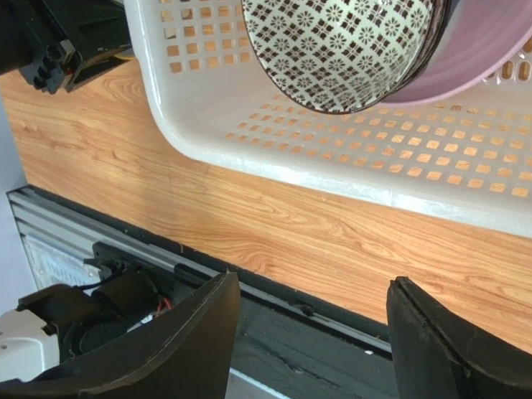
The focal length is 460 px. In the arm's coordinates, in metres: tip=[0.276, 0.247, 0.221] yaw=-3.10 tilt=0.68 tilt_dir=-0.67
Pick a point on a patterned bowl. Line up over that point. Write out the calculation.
Patterned bowl: pixel (344, 25)
Spot straight below the gripper: (423, 179)
Error right in the image ≈ -0.043 m
Error up in the image ≈ 0.070 m
Image right, in the arm's axes = (cos(yaw), sin(yaw)) = (cos(-3.10), sin(-3.10)) = (-0.999, -0.042)
Image up, in the arm's axes = (-sin(yaw), cos(yaw)) = (0.042, -0.999)
Move = error right × image right + error up × image up = -0.043 × (-0.999, -0.042) + 0.070 × (0.042, -0.999) = (0.046, -0.068) m
Goal = tip + move = (0.276, 0.247) + (0.046, -0.068) = (0.322, 0.179) m
Distance to move = √(0.046² + (-0.068)²) = 0.082 m
Lined up before the move (within 0.02 m)? 0.082 ≥ 0.02, so no
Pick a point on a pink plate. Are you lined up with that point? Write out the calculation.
Pink plate: pixel (510, 0)
Spot straight below the gripper: (423, 179)
Error right in the image ≈ 0.011 m
Error up in the image ≈ 0.080 m
Image right, in the arm's axes = (cos(yaw), sin(yaw)) = (cos(-3.10), sin(-3.10)) = (-0.999, -0.042)
Image up, in the arm's axes = (-sin(yaw), cos(yaw)) = (0.042, -0.999)
Move = error right × image right + error up × image up = 0.011 × (-0.999, -0.042) + 0.080 × (0.042, -0.999) = (-0.008, -0.080) m
Goal = tip + move = (0.276, 0.247) + (-0.008, -0.080) = (0.268, 0.167) m
Distance to move = √((-0.008)² + (-0.080)²) = 0.080 m
Lined up (within 0.02 m)? 0.080 ≥ 0.02, so no
